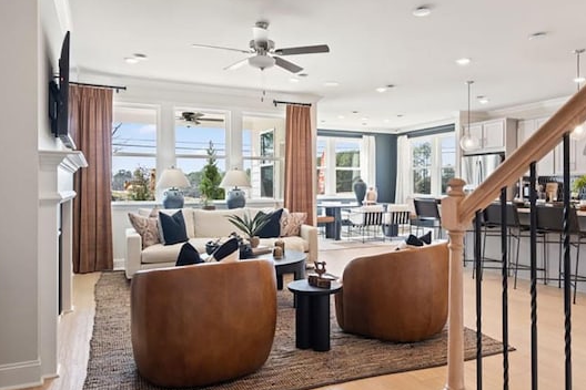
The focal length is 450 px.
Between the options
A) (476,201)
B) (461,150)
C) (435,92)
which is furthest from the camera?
(461,150)

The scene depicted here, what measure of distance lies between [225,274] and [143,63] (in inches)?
160

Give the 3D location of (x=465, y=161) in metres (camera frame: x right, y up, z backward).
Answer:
(3.56, 0.70, -9.06)

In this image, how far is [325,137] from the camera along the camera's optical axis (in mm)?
11361

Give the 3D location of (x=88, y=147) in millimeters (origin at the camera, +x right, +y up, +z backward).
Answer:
(-2765, 640, -6120)

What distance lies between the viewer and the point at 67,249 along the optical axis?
411 cm

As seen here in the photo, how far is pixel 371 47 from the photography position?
16.0 ft

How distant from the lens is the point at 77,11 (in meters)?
3.96

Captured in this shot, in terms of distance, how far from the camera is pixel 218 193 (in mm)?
6901

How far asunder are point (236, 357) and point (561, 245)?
12.6 ft

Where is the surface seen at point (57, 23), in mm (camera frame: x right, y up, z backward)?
(-1924, 1402, -3689)

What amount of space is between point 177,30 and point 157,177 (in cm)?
288

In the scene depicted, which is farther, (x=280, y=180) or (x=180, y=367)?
(x=280, y=180)

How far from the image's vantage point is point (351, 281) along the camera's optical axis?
11.0ft

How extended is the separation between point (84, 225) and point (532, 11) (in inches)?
227

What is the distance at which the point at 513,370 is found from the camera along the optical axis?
274cm

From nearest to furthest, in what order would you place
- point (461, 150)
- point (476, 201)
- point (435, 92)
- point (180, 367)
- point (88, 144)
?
point (476, 201)
point (180, 367)
point (88, 144)
point (435, 92)
point (461, 150)

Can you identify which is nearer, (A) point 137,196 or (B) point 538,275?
(B) point 538,275

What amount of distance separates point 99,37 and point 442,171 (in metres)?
7.96

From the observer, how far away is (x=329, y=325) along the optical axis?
3.14 meters

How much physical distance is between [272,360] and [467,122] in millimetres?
7495

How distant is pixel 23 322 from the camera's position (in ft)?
8.67

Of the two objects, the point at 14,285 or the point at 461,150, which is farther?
the point at 461,150
